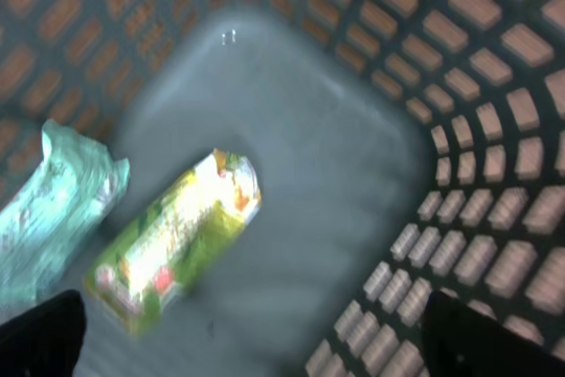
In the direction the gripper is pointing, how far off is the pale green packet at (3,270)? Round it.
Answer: 10cm.
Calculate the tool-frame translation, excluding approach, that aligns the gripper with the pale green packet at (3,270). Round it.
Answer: Left: 16cm and down: 7cm.
